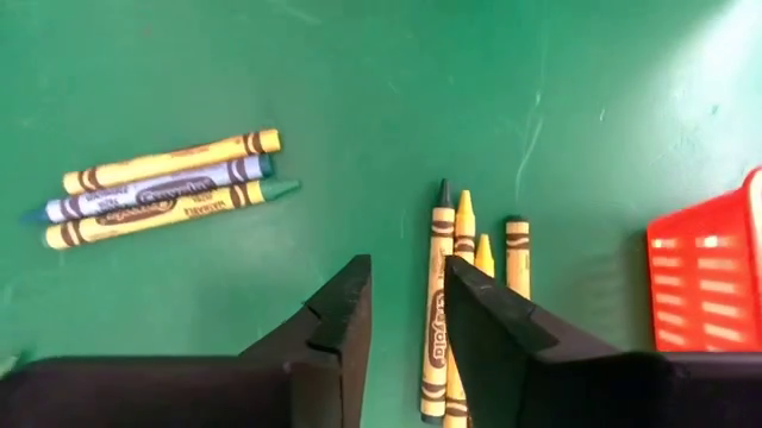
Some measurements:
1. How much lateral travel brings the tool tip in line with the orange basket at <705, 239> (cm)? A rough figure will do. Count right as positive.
10
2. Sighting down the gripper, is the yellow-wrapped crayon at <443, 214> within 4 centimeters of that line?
yep
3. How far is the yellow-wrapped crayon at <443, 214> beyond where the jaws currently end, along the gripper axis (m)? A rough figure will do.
0.04
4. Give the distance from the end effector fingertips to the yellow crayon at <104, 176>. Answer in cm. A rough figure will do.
12
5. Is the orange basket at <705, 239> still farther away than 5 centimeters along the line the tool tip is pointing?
nope
